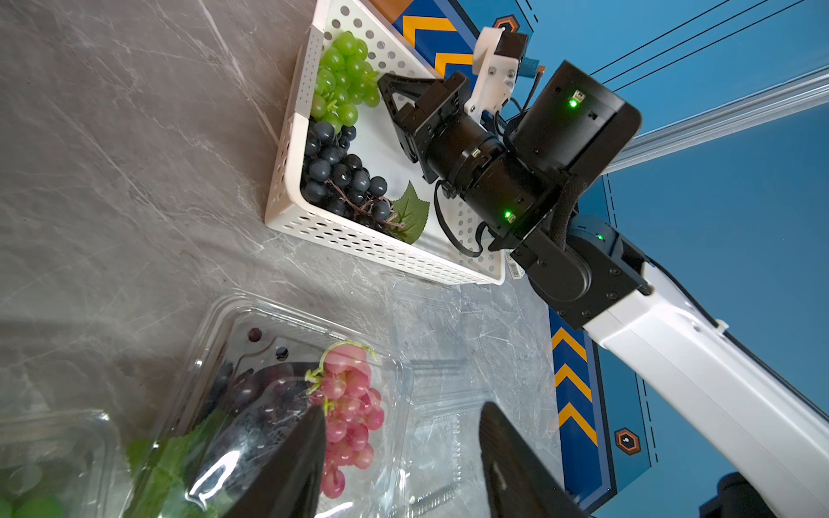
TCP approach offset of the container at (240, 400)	50 mm.
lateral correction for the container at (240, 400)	Left.
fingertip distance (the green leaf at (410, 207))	256 mm.
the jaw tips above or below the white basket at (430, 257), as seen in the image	Below.
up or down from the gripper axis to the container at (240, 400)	Down.
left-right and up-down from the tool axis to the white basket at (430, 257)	24 mm to the right and 41 mm down.
